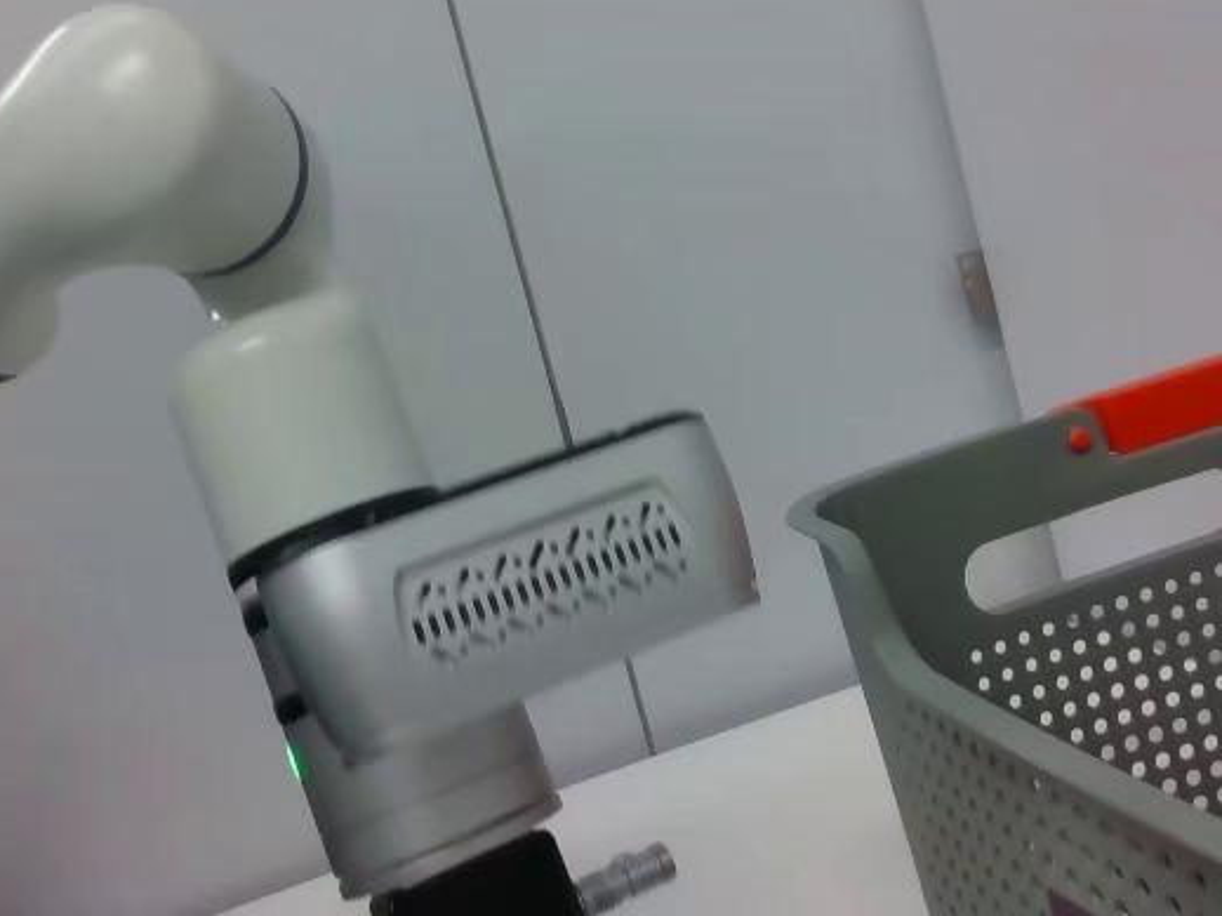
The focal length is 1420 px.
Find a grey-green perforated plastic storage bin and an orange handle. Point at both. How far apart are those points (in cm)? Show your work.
Grey-green perforated plastic storage bin: at (1015, 740), depth ≈ 34.5 cm
Orange handle: at (1152, 410), depth ≈ 52.3 cm
Gap in the image plane ≈ 13.6 cm
Depth gap = 52.3 − 34.5 = 17.8 cm
Distance = √(gap in the image plane² + depth gap²) = √(13.6² + 17.8²) = 22.4 cm
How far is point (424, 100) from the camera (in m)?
0.787
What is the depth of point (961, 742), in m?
0.388
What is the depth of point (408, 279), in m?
0.799
